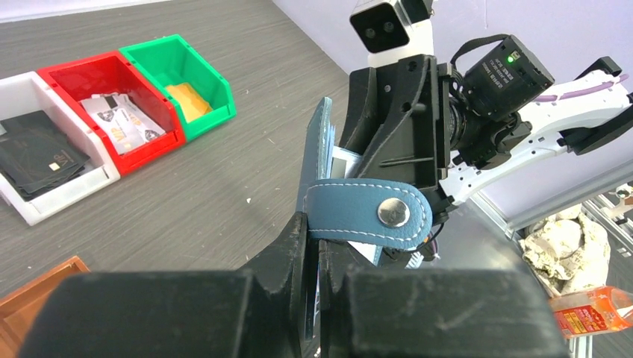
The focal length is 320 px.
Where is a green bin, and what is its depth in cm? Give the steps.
Location: (163, 57)
Endpoints: (154, 40), (218, 124)
Apparent size = sqrt((218 - 154)^2 + (124 - 40)^2) = 106 px
True size ≈ 18.4 cm
Depth = focal length * true size / apparent size = 320 * 18.4 / 106 = 55.5 cm
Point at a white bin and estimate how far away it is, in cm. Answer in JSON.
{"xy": [27, 96], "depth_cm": 45.6}
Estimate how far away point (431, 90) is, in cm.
23.0
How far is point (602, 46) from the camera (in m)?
0.599
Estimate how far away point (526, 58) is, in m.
0.253
